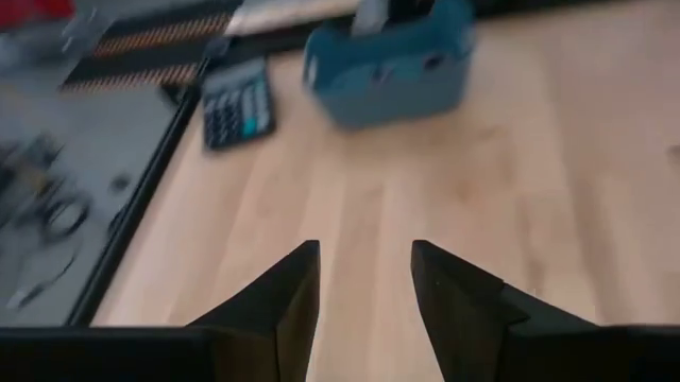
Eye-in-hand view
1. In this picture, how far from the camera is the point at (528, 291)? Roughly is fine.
about 12 inches
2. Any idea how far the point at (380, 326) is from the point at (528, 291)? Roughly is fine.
about 5 inches
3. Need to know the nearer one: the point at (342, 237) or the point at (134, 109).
the point at (342, 237)
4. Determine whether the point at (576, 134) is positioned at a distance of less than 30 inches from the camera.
yes
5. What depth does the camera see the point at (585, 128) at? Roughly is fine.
about 14 inches
